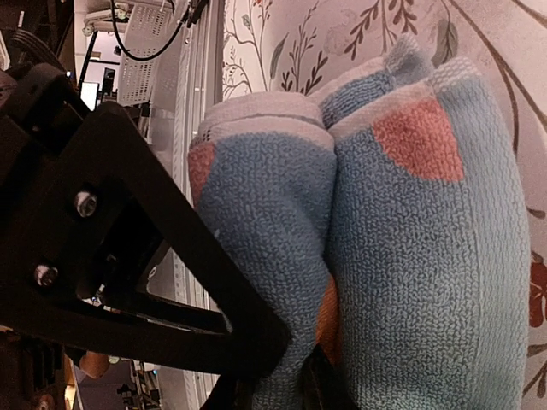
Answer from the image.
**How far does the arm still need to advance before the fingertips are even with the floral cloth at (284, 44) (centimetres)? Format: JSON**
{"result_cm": 11}

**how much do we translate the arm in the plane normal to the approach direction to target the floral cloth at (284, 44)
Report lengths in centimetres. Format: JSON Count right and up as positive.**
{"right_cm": 0, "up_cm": 10}

